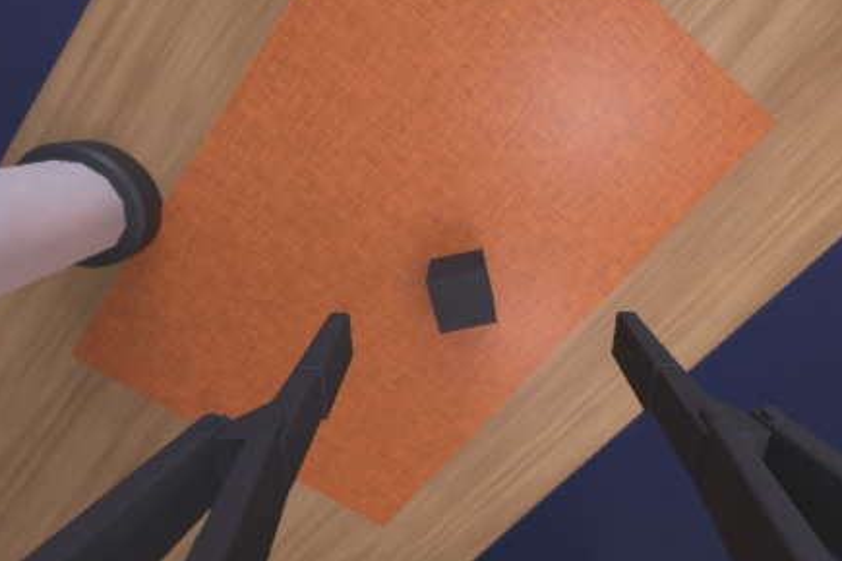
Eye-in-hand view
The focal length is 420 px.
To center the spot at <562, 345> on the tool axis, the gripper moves 7.6 centimeters to the right and 11.3 centimeters down.
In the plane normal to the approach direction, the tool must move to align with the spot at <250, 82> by 15.2 centimeters to the left and 9.8 centimeters up.
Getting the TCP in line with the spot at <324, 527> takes 14.4 centimeters to the left and 31.1 centimeters down.
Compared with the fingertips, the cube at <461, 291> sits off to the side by 0.9 centimeters to the left.
